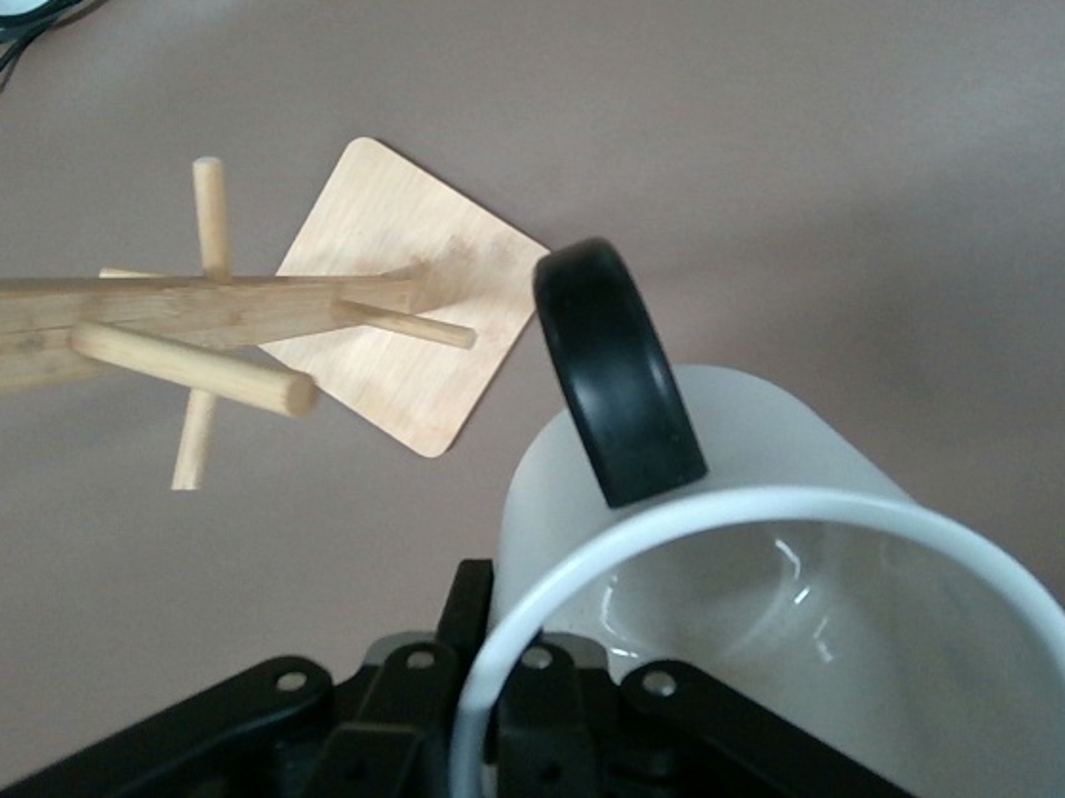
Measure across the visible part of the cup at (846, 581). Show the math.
True span ≈ 8.2 cm
Edge pixels: (496, 581), (1037, 581)
Apparent span = 1037 - 496 = 541 px
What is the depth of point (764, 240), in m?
0.464
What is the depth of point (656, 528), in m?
0.104
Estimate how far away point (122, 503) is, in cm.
54.2
